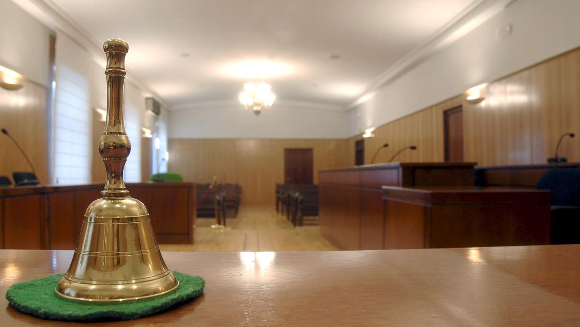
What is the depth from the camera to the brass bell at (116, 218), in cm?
49.9
